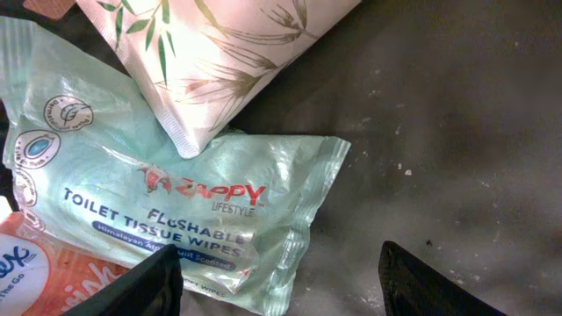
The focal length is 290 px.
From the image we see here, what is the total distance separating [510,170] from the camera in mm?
102

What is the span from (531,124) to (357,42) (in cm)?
6.7

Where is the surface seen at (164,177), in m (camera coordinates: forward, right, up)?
(0.107, -0.044, -0.007)

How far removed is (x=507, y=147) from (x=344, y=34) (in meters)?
0.072

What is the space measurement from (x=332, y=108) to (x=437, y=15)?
49 millimetres

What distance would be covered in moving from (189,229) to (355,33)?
0.311ft

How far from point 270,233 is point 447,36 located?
95 mm

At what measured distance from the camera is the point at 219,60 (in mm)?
91

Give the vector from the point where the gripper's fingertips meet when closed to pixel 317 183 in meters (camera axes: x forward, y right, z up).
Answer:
(0.012, 0.014, 0.024)

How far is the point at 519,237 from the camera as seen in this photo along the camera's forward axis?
104 mm

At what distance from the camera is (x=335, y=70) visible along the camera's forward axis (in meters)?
0.110

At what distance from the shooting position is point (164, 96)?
0.330 ft

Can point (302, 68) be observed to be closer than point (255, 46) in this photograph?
No

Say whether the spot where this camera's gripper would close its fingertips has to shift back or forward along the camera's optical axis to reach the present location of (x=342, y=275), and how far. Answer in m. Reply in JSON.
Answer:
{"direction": "forward", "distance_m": 0.025}

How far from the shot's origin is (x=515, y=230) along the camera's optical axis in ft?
0.340

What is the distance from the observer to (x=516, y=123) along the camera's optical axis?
9.9cm

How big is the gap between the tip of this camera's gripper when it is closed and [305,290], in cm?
4.0

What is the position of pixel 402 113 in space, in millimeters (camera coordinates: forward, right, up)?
(107, 45, 17)

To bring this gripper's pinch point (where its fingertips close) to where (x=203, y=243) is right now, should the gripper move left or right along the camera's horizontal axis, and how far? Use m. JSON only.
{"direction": "left", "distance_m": 0.027}

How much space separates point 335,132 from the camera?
11.3cm

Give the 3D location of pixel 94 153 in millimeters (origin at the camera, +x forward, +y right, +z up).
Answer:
(106, -70, 2)

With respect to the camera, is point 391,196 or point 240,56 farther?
point 391,196

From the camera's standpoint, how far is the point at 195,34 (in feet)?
0.293

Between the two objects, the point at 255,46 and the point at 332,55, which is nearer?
the point at 255,46

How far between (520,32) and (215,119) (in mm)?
109
